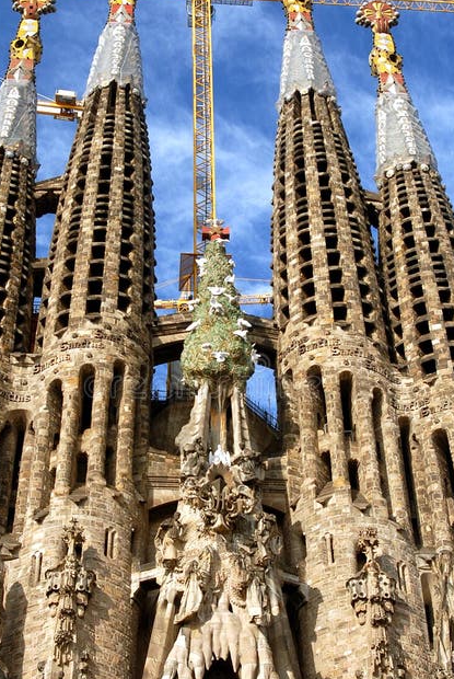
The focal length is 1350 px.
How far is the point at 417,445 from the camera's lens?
36263mm

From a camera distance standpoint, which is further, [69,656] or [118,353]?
[118,353]

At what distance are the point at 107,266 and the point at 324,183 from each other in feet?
27.0

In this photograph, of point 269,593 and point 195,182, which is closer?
point 269,593

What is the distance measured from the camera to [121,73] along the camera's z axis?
152 ft

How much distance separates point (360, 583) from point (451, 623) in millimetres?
2249

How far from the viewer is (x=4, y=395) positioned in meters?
36.0

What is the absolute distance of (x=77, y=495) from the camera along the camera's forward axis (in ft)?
108

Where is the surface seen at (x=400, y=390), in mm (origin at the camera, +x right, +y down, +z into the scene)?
(4800, 1405, 37360)

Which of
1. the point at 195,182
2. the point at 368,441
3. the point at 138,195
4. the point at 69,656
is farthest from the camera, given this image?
the point at 195,182

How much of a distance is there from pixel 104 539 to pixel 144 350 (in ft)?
23.4

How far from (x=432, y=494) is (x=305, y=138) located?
14611 millimetres

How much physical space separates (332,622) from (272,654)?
9.19 ft

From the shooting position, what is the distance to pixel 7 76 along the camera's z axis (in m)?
46.8

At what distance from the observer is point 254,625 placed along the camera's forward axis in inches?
1146

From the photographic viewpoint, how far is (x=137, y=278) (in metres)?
39.2

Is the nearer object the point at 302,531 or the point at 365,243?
the point at 302,531

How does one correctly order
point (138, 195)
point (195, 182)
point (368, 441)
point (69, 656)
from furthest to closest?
point (195, 182) → point (138, 195) → point (368, 441) → point (69, 656)

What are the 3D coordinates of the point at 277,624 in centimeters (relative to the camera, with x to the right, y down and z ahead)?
(110, 623, 2944)

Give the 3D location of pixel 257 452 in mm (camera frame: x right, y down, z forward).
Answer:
(753, 2782, 33170)

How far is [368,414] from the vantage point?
3570 centimetres

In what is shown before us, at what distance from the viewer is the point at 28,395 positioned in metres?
36.3

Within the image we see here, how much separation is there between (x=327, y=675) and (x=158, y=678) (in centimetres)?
431
